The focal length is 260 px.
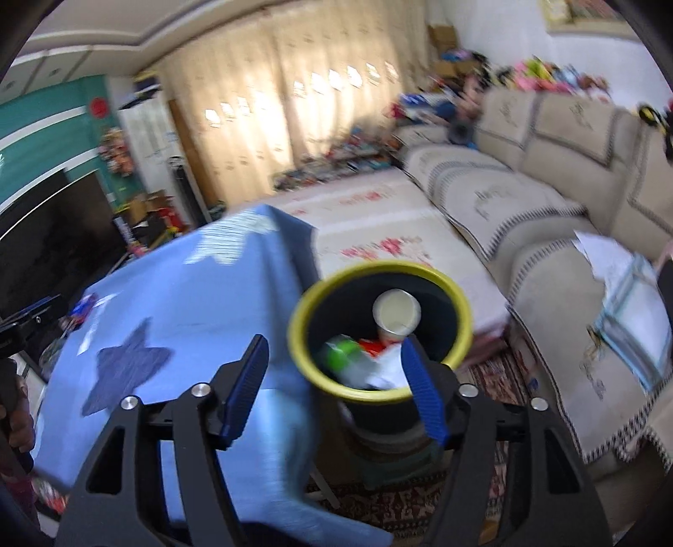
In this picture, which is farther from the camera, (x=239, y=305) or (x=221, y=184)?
(x=221, y=184)

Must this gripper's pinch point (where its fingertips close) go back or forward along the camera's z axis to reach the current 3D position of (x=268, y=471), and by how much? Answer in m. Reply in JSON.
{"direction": "forward", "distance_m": 0.026}

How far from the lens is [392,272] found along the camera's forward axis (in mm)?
395

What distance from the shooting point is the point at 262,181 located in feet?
9.142

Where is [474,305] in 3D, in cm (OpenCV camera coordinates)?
(51.9, 11.1, 85.2)

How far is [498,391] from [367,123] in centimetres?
269.4

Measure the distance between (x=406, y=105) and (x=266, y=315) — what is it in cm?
223.0

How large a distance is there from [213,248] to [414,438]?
0.546 metres

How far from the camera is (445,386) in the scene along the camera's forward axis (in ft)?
0.250

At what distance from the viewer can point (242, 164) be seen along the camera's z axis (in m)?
2.643

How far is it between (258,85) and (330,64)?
79.6 centimetres

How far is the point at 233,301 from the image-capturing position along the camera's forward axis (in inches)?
13.31

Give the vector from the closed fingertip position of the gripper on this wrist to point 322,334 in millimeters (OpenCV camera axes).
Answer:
(-19, 52, 252)

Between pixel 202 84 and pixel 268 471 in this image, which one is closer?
pixel 268 471

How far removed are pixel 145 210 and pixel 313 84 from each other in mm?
2099

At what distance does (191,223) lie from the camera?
7.877 ft

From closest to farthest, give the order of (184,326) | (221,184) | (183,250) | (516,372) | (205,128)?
(184,326), (183,250), (516,372), (205,128), (221,184)

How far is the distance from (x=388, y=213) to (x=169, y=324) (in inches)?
57.74

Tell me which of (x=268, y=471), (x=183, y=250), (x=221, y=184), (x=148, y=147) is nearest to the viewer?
(x=268, y=471)

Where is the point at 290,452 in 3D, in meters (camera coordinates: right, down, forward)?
(-0.038, 0.152, 0.181)

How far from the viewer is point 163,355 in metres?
0.279

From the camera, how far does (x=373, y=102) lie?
230.0 centimetres

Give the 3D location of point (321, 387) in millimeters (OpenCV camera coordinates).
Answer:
(-14, 120, 258)

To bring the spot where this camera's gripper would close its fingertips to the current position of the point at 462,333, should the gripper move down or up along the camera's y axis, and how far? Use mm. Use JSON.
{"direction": "down", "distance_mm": 32}

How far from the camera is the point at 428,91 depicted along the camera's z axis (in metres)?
2.089

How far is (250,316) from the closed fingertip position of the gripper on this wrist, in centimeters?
20.9

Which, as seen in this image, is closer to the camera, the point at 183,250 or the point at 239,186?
the point at 183,250
